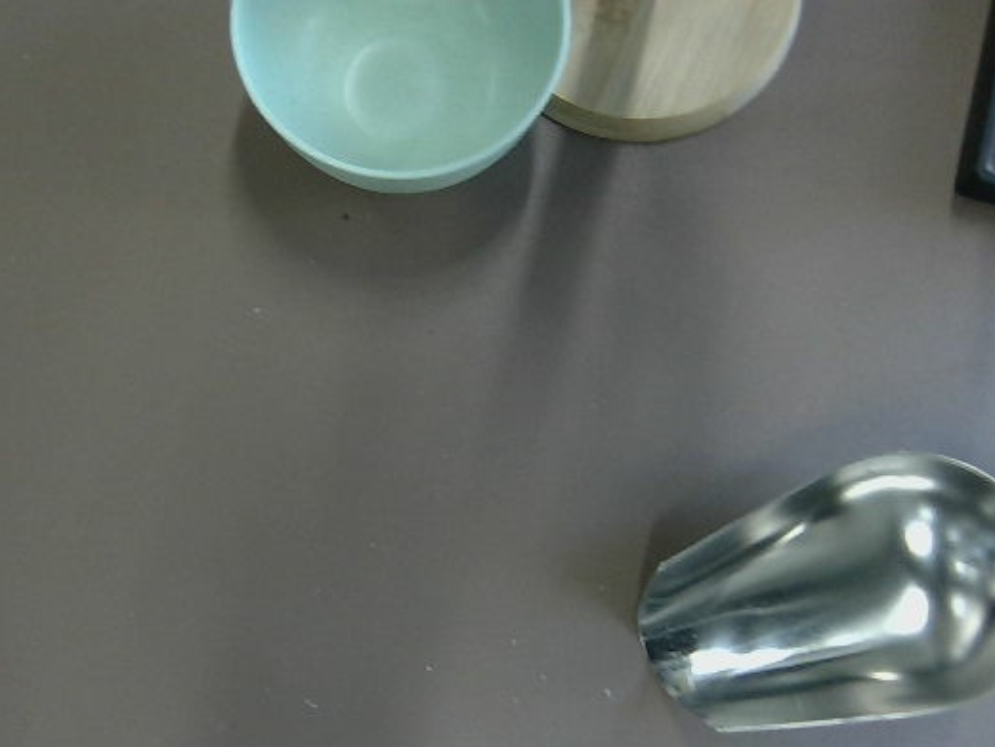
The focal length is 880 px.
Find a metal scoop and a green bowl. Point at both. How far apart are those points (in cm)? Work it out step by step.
Metal scoop: at (845, 595), depth ~ 34.7 cm
Green bowl: at (396, 86), depth ~ 39.6 cm
Difference in the image plane ~ 28.3 cm
Depth difference = 39.6 - 34.7 = 4.9 cm
Distance = sqrt(difference in the image plane**2 + depth difference**2) = sqrt(28.3**2 + 4.9**2) = 28.7 cm
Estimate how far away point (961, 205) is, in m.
0.390
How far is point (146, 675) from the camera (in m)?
0.371
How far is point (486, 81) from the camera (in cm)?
38.6
